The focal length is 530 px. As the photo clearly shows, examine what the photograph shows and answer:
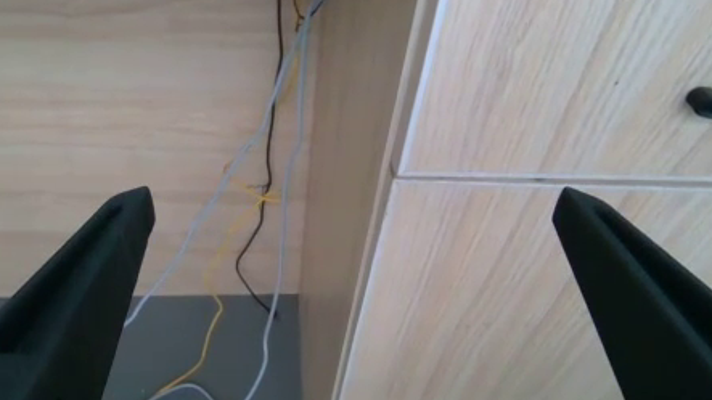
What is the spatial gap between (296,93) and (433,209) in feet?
1.918

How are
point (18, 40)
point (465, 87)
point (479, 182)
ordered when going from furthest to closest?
point (18, 40) → point (479, 182) → point (465, 87)

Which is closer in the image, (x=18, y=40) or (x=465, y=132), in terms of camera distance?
(x=465, y=132)

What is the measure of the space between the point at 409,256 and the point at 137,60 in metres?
0.641

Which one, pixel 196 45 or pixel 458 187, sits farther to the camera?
pixel 196 45

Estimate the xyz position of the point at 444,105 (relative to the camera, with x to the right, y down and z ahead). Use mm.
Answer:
(44, -47, 279)

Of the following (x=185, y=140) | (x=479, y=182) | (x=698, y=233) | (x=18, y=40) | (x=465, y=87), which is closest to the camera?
(x=465, y=87)

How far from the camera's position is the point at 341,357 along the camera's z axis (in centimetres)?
47.1

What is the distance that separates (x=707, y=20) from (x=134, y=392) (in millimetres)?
1118

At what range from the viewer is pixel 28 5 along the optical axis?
2.469 ft

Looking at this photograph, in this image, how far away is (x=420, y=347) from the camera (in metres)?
0.458

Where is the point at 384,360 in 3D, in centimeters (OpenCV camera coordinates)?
(2.4, 14.1, 46.9)

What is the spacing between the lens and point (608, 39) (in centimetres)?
26.2

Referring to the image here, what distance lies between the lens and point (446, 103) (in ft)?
0.912

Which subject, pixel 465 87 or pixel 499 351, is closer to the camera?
pixel 465 87

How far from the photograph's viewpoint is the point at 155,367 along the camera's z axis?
1.106 m

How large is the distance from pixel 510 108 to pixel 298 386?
961 mm

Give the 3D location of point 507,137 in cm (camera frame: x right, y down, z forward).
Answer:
(8.0, -3.3, 29.8)

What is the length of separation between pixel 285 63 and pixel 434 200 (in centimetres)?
56.9

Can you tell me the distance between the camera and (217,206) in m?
1.046

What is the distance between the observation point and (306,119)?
90.7cm

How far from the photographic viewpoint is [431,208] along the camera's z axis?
33.3 centimetres

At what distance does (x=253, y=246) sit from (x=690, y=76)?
37.50 inches
